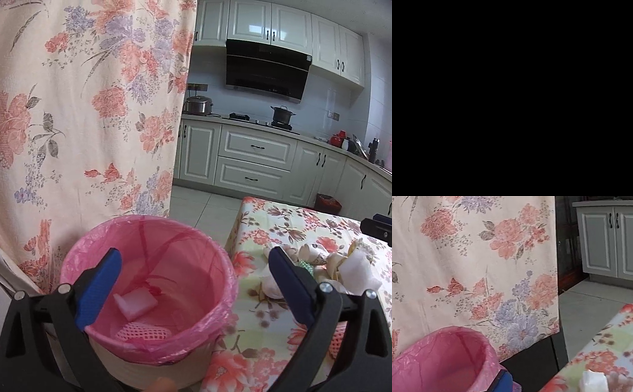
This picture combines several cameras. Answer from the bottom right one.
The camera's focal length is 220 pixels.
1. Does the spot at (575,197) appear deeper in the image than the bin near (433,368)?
yes
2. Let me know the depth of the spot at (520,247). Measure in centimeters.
approx. 64.7 cm
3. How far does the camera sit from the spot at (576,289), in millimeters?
approx. 2022 mm
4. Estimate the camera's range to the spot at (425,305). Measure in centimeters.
approx. 51.5 cm
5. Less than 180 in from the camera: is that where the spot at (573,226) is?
yes
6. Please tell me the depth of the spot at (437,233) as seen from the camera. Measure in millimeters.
approx. 489 mm
